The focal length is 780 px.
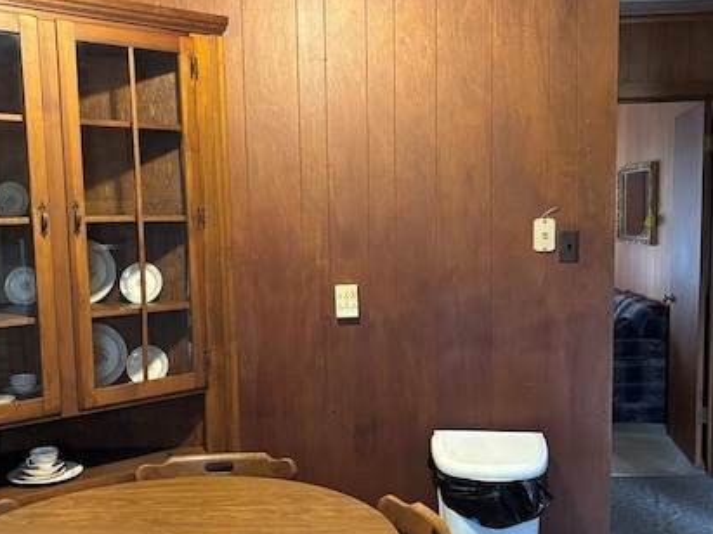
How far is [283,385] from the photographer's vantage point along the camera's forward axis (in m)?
2.84

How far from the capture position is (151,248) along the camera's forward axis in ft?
8.61

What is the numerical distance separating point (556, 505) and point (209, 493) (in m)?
1.45

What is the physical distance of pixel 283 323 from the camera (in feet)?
9.27

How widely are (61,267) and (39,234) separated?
0.39ft

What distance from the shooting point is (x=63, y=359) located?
7.87 feet

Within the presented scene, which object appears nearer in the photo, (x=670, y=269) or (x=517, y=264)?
(x=517, y=264)

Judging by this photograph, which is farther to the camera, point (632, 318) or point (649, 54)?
point (632, 318)

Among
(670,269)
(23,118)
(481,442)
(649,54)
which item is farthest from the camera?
(670,269)

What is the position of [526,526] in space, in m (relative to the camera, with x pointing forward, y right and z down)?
(2.59, 0.57, 0.87)

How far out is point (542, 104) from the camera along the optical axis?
274 centimetres

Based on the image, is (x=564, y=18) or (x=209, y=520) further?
(x=564, y=18)

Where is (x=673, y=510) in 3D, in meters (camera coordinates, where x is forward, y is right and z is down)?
(3.69, 1.51, 1.16)

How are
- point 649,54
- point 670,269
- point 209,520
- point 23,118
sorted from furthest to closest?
point 670,269 > point 649,54 > point 23,118 > point 209,520

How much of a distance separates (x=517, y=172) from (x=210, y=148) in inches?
42.2

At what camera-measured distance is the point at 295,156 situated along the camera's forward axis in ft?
9.11

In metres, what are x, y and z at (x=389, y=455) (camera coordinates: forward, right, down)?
(2.87, 0.12, 0.70)

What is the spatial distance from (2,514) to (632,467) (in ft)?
11.3

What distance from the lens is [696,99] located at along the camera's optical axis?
13.2 feet

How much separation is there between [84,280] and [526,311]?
59.7 inches

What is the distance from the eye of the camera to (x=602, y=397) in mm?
2822

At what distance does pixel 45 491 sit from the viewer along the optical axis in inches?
97.5

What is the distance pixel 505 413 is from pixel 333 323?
2.33ft
